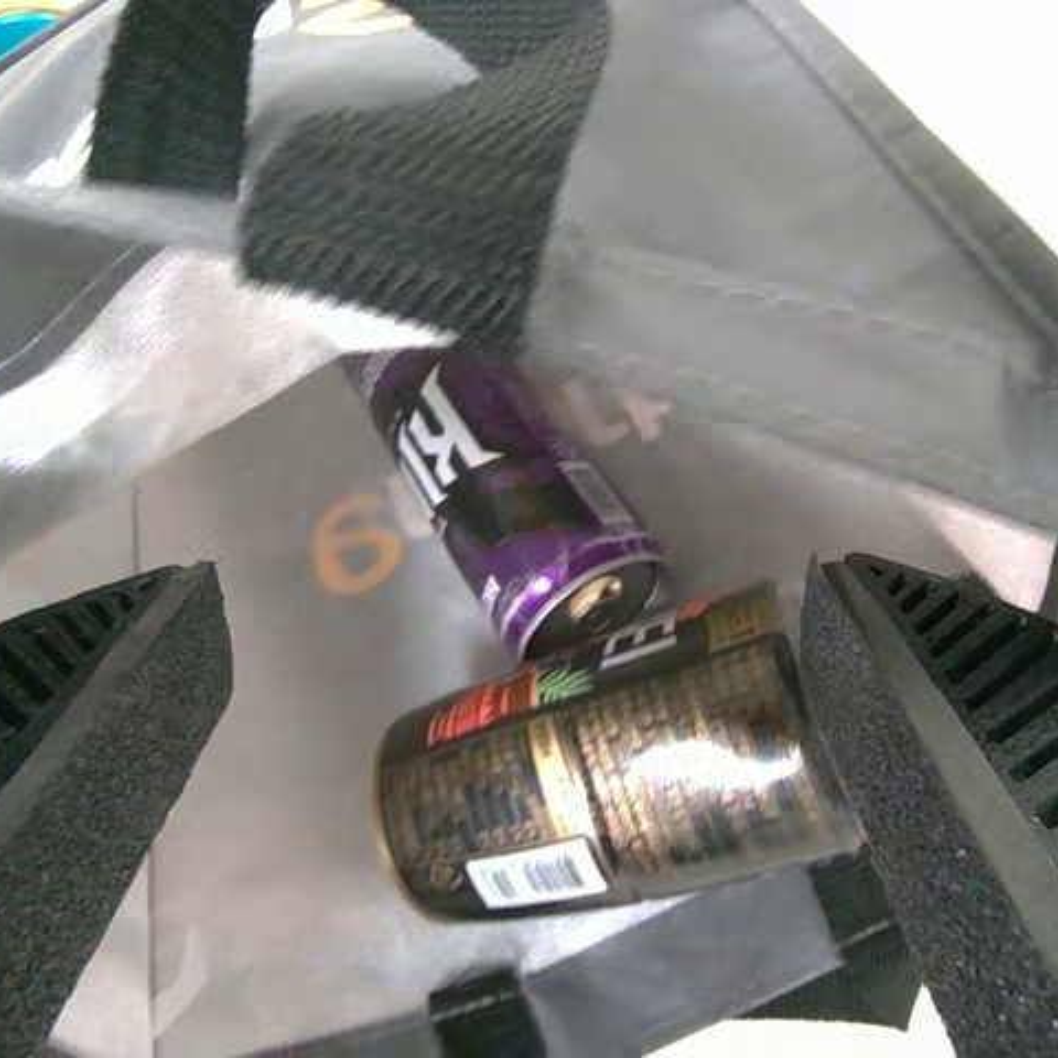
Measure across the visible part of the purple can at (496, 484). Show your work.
Real span ≈ 5.0 cm
Edge pixels: (433, 523), (569, 440)
Apparent span = √((569 − 433)² + (523 − 440)²) = 159 px
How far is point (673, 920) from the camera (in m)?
0.25
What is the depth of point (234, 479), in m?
0.36
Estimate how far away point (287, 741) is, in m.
0.30
